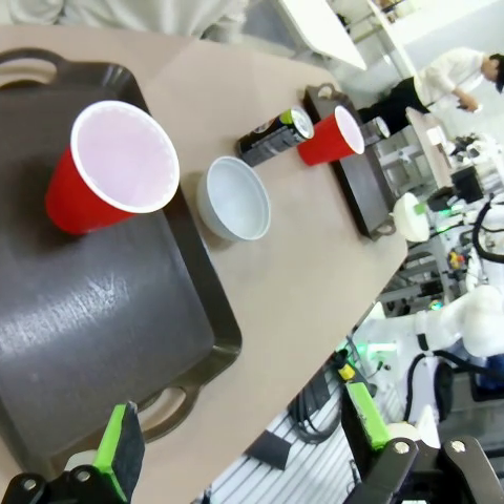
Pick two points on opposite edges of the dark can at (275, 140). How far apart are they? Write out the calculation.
Actual size ≈ 4.9 cm
Edge pixels: (266, 122), (281, 151)
Size in pixels = sqrt((281 - 266)^2 + (151 - 122)^2) = 33 px
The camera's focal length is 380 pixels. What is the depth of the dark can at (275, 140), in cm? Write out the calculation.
Depth = focal length * actual size / size in pixels = 380 * 4.9 / 33 = 56.4 cm
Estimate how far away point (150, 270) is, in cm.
43.6
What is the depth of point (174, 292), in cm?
45.8
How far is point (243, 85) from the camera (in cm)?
71.1
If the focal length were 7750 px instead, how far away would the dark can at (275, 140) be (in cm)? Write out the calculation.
Depth = focal length * actual size / size in pixels = 7750 * 4.9 / 33 = 1150.8 cm
